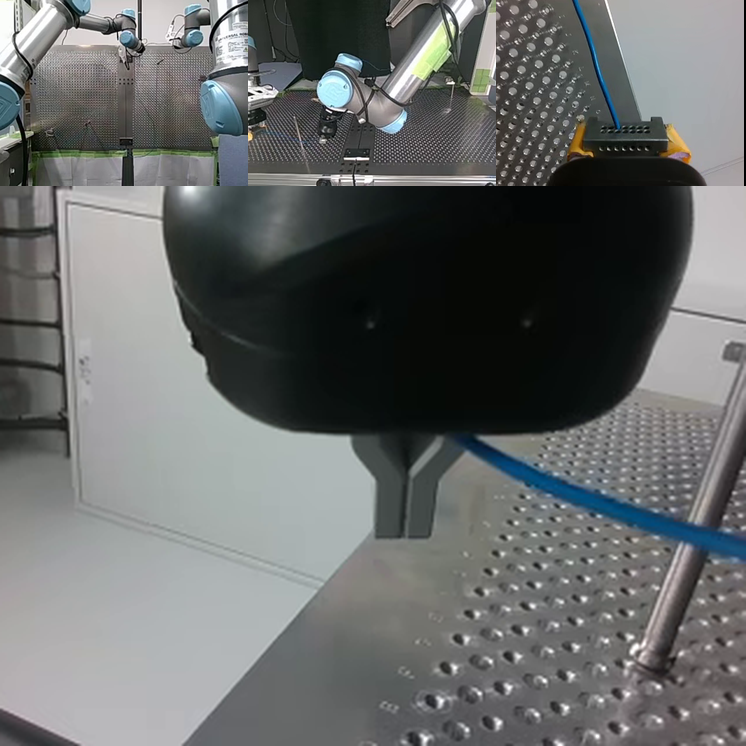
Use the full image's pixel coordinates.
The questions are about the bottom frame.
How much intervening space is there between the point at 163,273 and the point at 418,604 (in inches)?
48.40

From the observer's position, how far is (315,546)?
1.463 metres

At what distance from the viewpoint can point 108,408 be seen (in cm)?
153.7

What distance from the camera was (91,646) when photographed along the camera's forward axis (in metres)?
1.226

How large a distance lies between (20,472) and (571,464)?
5.510 ft

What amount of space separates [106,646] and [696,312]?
110.8cm

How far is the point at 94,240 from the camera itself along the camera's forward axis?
139.8cm

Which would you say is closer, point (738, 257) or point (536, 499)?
point (536, 499)

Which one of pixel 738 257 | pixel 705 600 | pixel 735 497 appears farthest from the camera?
pixel 738 257

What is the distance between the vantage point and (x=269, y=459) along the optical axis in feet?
4.697

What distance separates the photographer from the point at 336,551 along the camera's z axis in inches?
56.99

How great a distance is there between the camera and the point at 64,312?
4.887 feet

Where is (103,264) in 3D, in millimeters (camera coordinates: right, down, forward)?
(-535, -401, 1410)

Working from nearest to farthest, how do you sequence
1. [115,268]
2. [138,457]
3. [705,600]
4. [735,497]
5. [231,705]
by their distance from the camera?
[231,705], [705,600], [735,497], [115,268], [138,457]

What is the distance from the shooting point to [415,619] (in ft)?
0.936

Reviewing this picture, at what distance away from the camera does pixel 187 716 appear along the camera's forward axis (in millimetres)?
1106

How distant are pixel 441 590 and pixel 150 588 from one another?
3.996 feet

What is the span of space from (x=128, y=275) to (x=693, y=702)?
1363 mm

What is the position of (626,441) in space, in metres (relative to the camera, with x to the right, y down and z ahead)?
(0.192, -0.018, 0.547)

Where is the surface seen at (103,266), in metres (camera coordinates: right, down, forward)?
(-0.536, -0.396, 1.411)

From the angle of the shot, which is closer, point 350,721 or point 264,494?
point 350,721

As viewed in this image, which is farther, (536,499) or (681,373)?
(681,373)

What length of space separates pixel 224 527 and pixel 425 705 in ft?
4.399
